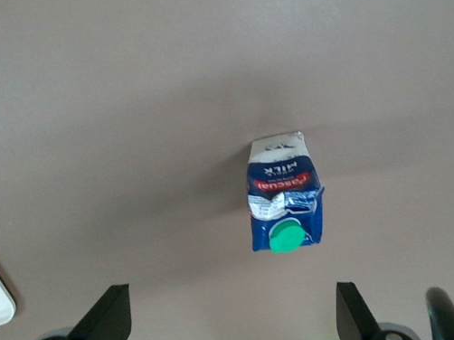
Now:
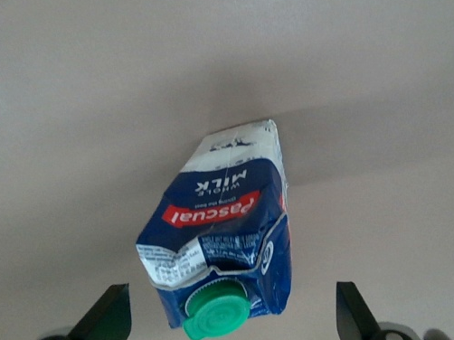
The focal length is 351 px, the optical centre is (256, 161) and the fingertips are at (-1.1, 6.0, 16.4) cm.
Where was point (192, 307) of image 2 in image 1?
[274, 232]
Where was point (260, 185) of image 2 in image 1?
[308, 170]
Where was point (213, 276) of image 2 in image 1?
[288, 214]
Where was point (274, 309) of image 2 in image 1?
[315, 240]
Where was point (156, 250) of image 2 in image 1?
[260, 199]
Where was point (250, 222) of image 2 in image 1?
[310, 185]
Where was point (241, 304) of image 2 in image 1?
[301, 232]
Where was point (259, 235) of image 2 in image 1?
[315, 192]
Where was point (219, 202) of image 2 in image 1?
[283, 178]
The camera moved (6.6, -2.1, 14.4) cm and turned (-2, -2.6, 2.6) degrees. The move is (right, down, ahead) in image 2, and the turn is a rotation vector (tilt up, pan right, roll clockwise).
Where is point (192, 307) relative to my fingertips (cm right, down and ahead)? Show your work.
Match in image 1: (274, 232)
Lens distortion: small
Without the rotation = (274, 232) rotated by (2, 2.6, -2.6) degrees = (293, 218)
Disparity in x = 293 - 192 = 101 px
Pixels from centre = 293 - 256 = 37 px
Depth = (focal length * move right - pixels from centre * move ahead) / disparity = (351 * 6.6 - 37 * 14.4) / 101 = (2316.6 - 532.8) / 101 = 1783.8 / 101 = 17.7 cm
Right of the camera = (x - centre x) * depth / focal length = (192 - 256) * 17.7 / 351 = -3.2 cm
Down from the camera = (y - centre y) * depth / focal length = (307 - 161) * 17.7 / 351 = 7.4 cm
From the fingertips = (right, down, depth) - fingertips = (-3.2, 7.4, 17.7) - (-1.1, 6.0, 16.4) = (-2.1, 1.4, 1.3) cm
Between the fingers? maybe
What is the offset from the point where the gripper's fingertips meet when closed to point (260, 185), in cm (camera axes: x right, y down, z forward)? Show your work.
Match in image 1: (308, 170)
Lens distortion: small
Without the rotation = (308, 170) rotated by (2, 2.6, -2.6) degrees = (324, 155)
Disparity in x = 324 - 260 = 64 px
Pixels from centre = 324 - 256 = 68 px
Depth = (focal length * move right - pixels from centre * move ahead) / disparity = (351 * 6.6 - 68 * 14.4) / 64 = (2316.6 - 979.2) / 64 = 1337.4 / 64 = 20.9 cm
Right of the camera = (x - centre x) * depth / focal length = (260 - 256) * 20.9 / 351 = 0.2 cm
Down from the camera = (y - centre y) * depth / focal length = (185 - 161) * 20.9 / 351 = 1.4 cm
From the fingertips = (right, down, depth) - fingertips = (0.2, 1.4, 20.9) - (-1.1, 6.0, 16.4) = (1.3, -4.6, 4.5) cm
Between the fingers? no
